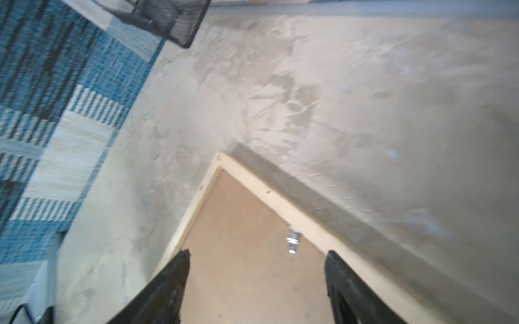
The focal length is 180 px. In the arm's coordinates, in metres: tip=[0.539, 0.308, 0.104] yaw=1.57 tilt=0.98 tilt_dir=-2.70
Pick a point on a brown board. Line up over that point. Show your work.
Brown board: at (251, 282)
Where the gripper would land: (303, 253)
Error right in the picture ≈ -0.055 m
Error up in the picture ≈ -0.026 m
Picture right, in the arm's axes = (cos(yaw), sin(yaw)) = (cos(1.57), sin(1.57)) = (0.001, 1.000)
Picture up, in the arm's axes = (-sin(yaw), cos(yaw)) = (-1.000, 0.001)
Move = error right × picture right + error up × picture up = -0.055 × (0.001, 1.000) + (-0.026) × (-1.000, 0.001) = (0.026, -0.055) m
Goal = tip + move = (0.539, 0.308) + (0.026, -0.055) = (0.565, 0.253) m
Distance to move = √(0.026² + (-0.055)²) = 0.061 m
Lined up to begin with (within 0.02 m)? 0.061 ≥ 0.02, so no
